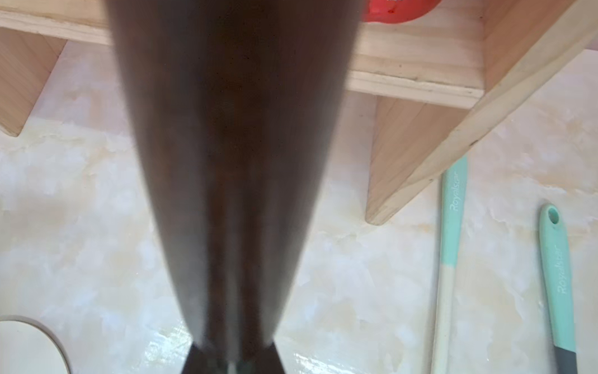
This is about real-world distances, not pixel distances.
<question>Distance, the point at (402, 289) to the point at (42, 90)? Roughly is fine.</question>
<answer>420 millimetres</answer>
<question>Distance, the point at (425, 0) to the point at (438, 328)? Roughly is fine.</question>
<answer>258 millimetres</answer>
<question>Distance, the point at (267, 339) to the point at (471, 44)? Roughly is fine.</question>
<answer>152 millimetres</answer>
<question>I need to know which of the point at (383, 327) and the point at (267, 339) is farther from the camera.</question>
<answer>The point at (383, 327)</answer>
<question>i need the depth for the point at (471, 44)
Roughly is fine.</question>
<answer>177 millimetres</answer>
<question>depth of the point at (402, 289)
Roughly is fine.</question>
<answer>357 millimetres</answer>
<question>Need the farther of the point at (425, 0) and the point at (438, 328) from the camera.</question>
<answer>The point at (438, 328)</answer>
